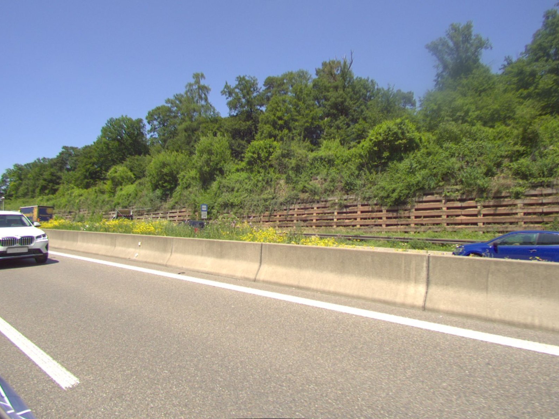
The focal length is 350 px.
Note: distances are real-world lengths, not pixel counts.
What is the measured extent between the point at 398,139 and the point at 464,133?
16.9 feet

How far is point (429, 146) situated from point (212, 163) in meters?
27.1

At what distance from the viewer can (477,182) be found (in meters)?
25.7

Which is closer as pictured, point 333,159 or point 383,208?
point 383,208

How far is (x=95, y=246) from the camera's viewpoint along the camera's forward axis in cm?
1303

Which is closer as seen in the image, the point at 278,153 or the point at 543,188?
the point at 543,188

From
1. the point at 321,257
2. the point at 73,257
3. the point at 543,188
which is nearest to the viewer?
the point at 321,257

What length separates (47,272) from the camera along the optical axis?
918 centimetres

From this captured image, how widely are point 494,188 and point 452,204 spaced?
2.95 m

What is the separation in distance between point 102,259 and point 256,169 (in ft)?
100

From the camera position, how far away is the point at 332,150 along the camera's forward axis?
1422 inches

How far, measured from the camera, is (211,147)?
46.0 m

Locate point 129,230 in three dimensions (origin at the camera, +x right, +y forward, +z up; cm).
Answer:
(-549, 1260, -74)

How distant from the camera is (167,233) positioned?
11067 millimetres

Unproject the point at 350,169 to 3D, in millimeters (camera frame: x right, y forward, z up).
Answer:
(6771, 33266, 3718)

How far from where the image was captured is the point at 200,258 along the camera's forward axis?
8.87 metres

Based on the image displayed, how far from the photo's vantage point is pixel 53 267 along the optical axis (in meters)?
9.99

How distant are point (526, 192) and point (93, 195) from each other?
72.8 meters

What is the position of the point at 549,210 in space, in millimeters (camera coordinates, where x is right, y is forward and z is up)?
(17405, 22885, -55)

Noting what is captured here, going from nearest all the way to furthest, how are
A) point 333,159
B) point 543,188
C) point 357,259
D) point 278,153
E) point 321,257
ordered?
point 357,259, point 321,257, point 543,188, point 333,159, point 278,153

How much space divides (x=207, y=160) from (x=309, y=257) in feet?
135

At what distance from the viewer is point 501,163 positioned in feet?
83.8

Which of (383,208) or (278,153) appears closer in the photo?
(383,208)
